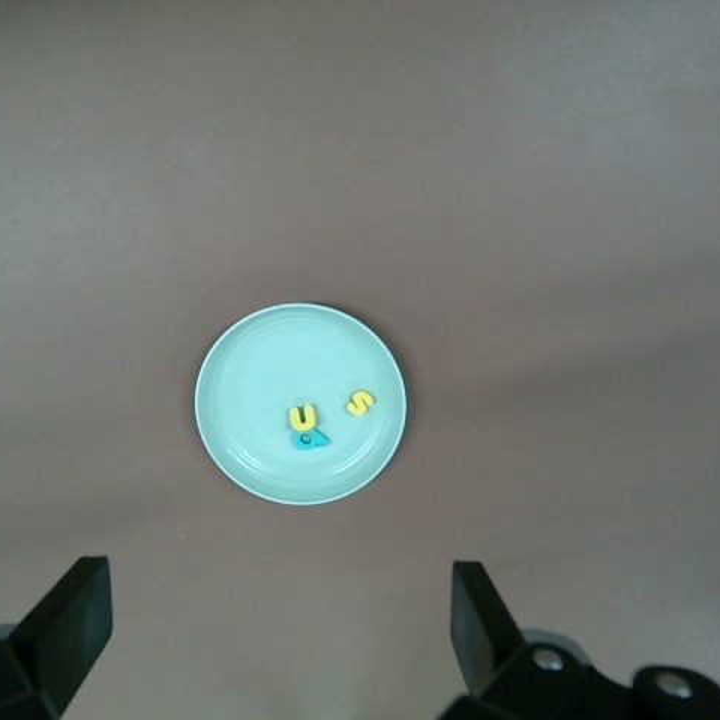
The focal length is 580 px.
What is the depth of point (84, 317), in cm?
55.3
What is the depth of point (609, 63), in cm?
48.9
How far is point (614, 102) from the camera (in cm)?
49.6
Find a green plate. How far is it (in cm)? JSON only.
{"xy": [242, 383], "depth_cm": 56.0}
